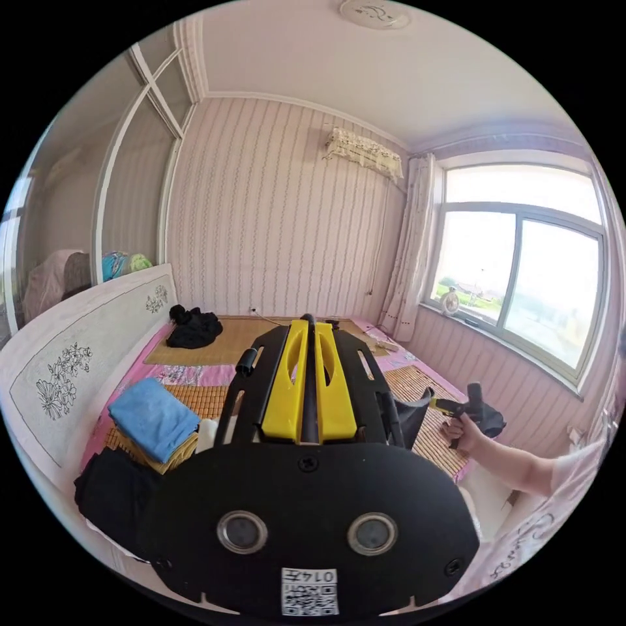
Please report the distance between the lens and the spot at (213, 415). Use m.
0.714
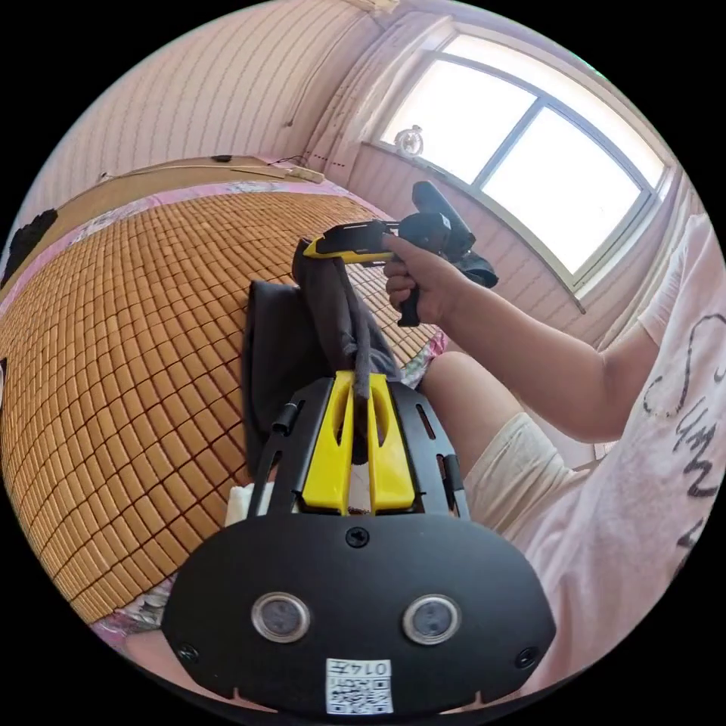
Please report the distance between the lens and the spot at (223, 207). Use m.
0.490
